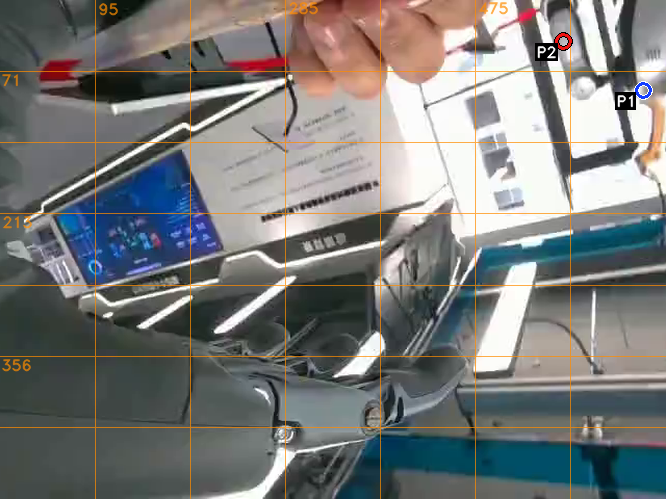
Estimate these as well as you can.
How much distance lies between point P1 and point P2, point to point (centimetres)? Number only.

28

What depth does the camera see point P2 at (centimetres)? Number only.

144

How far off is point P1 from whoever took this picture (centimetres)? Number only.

137

